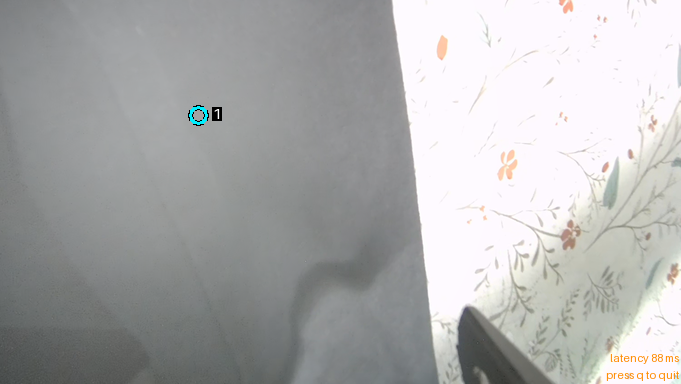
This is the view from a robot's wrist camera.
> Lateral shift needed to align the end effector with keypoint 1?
1.4 in left
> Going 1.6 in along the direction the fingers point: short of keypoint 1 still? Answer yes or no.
no
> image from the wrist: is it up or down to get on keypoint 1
up
